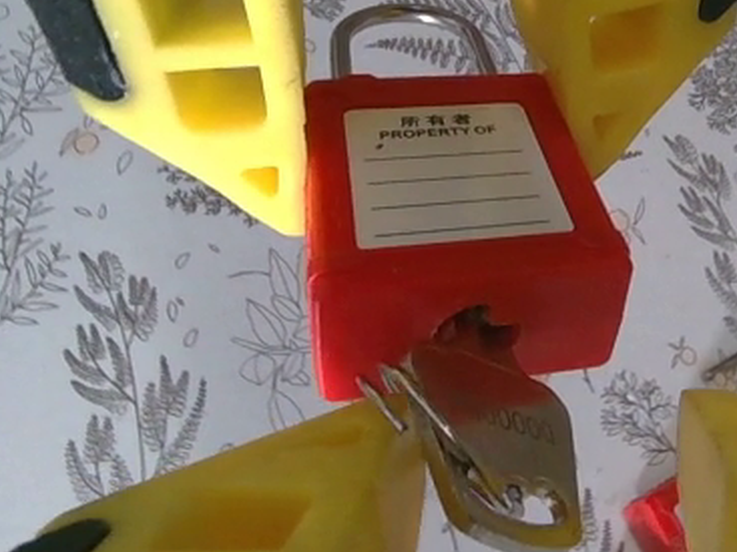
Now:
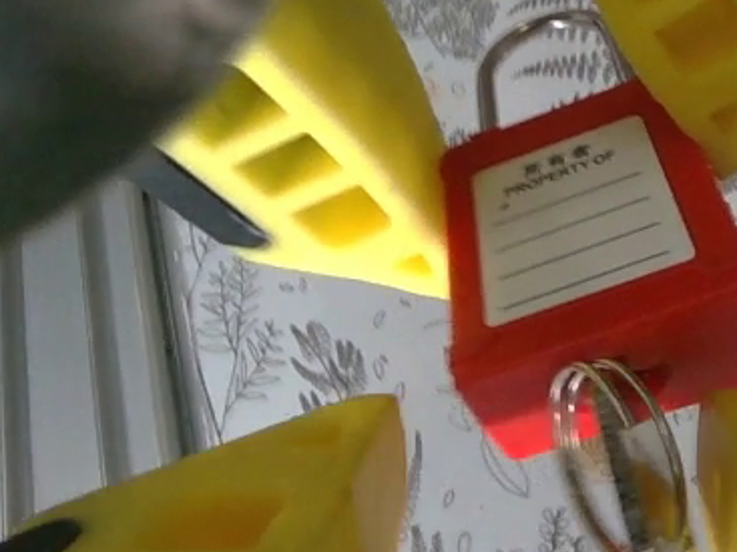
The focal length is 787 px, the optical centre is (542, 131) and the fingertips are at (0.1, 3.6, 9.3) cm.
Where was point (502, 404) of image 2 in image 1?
[360, 323]
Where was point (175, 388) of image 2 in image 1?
out of view
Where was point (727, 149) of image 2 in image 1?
[598, 153]
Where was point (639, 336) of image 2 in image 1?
[510, 289]
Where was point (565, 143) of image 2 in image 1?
[446, 108]
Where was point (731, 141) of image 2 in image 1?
[603, 146]
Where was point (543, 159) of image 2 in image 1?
[422, 116]
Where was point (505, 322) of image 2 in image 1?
[376, 247]
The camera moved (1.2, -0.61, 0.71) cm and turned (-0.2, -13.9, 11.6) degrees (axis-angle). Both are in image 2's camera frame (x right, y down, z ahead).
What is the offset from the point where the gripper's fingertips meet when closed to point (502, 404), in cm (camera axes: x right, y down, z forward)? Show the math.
Same point in image 1: (360, 323)
Lens distortion: small
Corrected for the turn = (360, 323) rotated by (0.2, 13.9, -11.6) degrees = (594, 329)
Disparity in x = 594 - 502 = 92 px
Pixels from centre = 594 - 542 = 52 px
Depth = (focal length × move right - pixels from centre × move ahead) / disparity = (787 × 1.2 - 52 × 0.71) / 92 = (944.4 - 36.92) / 92 = 907.48 / 92 = 9.9 cm
Right of the camera = (x - centre x) × depth / focal length = (502 - 542) × 9.9 / 787 = -0.5 cm
Down from the camera = (y - centre y) × depth / focal length = (404 - 131) × 9.9 / 787 = 3.4 cm
Offset = (right, down, depth) - fingertips = (-0.5, 3.4, 9.9) - (0.1, 3.6, 9.3) = (-0.6, -0.2, 0.6) cm
Between the fingers? maybe
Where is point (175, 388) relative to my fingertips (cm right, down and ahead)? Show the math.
Same point in image 1: out of view, so can't triangulate
Depth by eye ≈ 24.7 cm
Right of the camera = (x - centre x) × depth / focal length = (175 - 542) × 24.7 / 787 = -11.5 cm
Down from the camera = (y - centre y) × depth / focal length = (388 - 131) × 24.7 / 787 = 8.1 cm
Offset = (right, down, depth) - fingertips = (-11.5, 8.1, 24.7) - (0.1, 3.6, 9.3) = (-11.6, 4.5, 15.4) cm
Between the fingers? no
